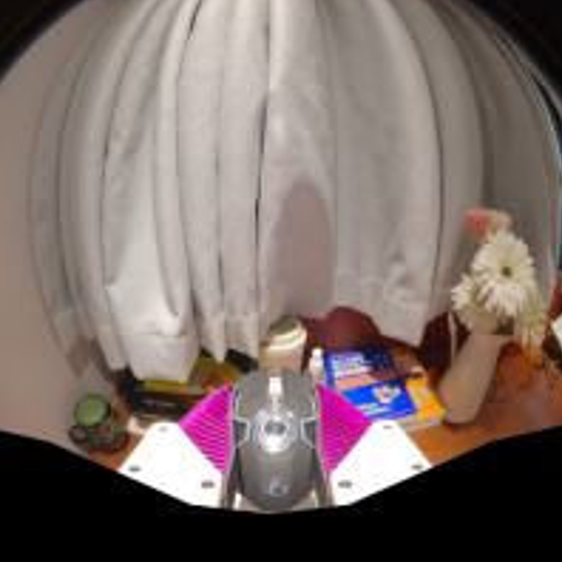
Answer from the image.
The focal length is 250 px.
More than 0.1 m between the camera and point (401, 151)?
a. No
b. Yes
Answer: b
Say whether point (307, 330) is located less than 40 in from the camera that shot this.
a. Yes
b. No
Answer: a
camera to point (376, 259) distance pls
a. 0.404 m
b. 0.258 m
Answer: a
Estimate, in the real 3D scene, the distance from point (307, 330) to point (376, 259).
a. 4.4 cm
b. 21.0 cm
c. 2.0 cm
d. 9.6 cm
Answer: b
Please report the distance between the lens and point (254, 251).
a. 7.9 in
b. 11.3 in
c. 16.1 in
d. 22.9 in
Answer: b
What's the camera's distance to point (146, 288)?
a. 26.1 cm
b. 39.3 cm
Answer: a
